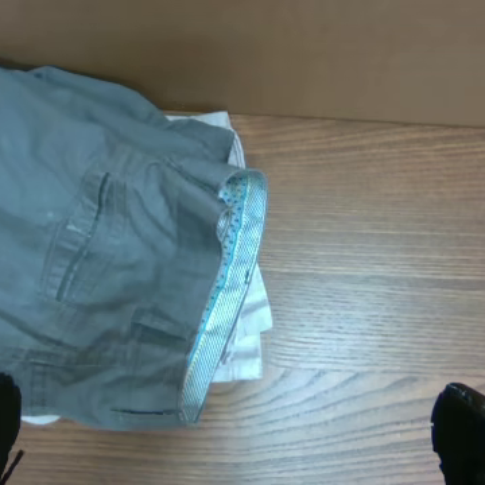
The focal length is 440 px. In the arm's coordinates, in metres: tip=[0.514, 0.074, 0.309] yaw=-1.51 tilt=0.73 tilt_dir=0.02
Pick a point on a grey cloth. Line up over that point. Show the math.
Grey cloth: pixel (90, 224)
Spot straight below the gripper: (215, 373)
Gap right in the image ≈ -0.104 m
Gap up in the image ≈ 0.117 m
Image right, in the arm's axes = (cos(yaw), sin(yaw)) = (cos(-1.51), sin(-1.51)) = (0.061, -0.998)
Image up, in the arm's axes = (-sin(yaw), cos(yaw)) = (0.998, 0.061)
Move = gap right * image right + gap up * image up = -0.104 * (0.061, -0.998) + 0.117 * (0.998, 0.061) = (0.110, 0.111) m
New position = tip + move = (0.514, 0.074) + (0.110, 0.111) = (0.624, 0.185) m
Distance to move = sqrt(0.110^2 + 0.111^2) = 0.156 m
Lined up already (within 0.02 m)? 0.156 >= 0.02, so no
